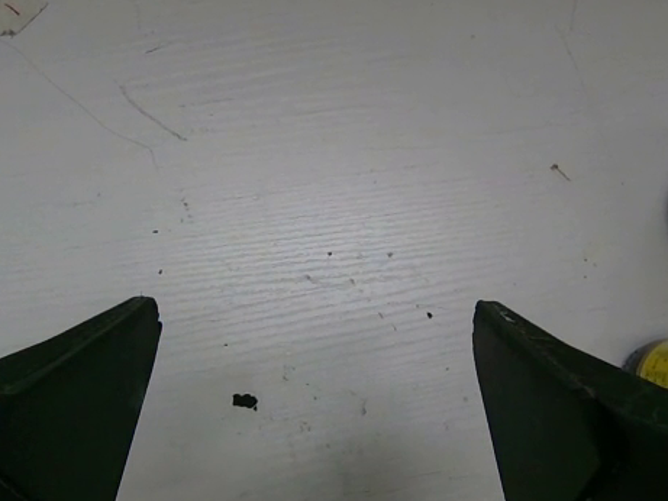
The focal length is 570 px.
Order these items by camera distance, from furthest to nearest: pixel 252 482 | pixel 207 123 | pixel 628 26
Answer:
pixel 628 26 > pixel 207 123 > pixel 252 482

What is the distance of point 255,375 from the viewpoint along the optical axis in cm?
23.8

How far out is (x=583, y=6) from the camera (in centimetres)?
28.4

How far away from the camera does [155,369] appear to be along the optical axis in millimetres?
236

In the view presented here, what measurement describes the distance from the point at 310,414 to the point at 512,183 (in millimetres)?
138

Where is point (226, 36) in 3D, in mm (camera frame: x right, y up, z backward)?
(-51, 102, -270)

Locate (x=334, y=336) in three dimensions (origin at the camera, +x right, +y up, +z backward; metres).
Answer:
(0.000, -0.037, -0.243)

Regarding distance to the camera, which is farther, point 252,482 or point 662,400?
point 252,482

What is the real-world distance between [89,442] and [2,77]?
21.7 centimetres

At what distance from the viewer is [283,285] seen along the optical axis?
24.6cm

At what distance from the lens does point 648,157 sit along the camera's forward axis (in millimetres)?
269

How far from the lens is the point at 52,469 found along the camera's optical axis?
0.096 m

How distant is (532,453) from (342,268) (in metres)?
0.151

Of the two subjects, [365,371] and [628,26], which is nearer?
[365,371]

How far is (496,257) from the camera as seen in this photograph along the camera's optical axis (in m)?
0.254

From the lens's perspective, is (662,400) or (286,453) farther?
(286,453)

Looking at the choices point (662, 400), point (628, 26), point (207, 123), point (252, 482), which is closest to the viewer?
point (662, 400)

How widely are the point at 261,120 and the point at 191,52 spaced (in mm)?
48

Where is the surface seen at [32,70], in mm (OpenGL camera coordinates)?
(-140, 84, -261)

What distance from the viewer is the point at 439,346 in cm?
24.5

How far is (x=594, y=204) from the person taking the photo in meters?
0.262

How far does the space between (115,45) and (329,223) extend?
132 mm

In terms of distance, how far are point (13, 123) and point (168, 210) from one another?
0.271ft
